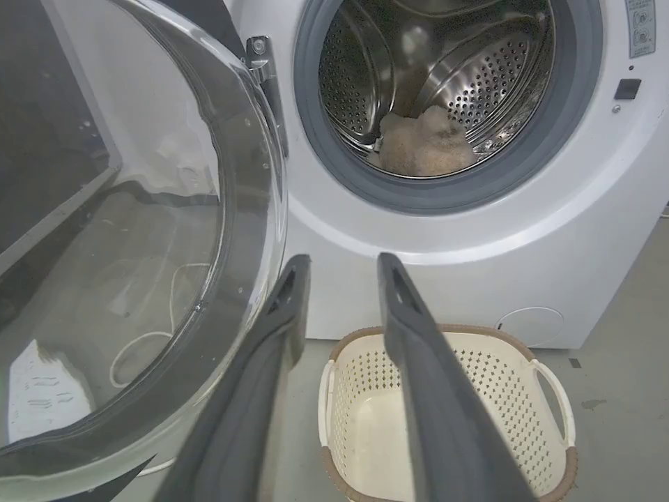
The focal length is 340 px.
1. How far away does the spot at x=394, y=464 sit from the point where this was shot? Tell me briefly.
Estimated at 51.9 centimetres.
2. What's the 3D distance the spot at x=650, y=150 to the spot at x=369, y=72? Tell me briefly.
Best guess: 53.0 centimetres.
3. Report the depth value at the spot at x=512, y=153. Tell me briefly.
I'd estimate 44.8 centimetres.
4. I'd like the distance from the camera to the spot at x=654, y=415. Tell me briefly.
Estimated at 53.0 centimetres.
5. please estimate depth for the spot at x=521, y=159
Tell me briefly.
42.6 centimetres.
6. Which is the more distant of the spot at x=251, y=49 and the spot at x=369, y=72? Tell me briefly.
The spot at x=369, y=72 is further.
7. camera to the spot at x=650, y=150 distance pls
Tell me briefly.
Estimated at 36.8 centimetres.
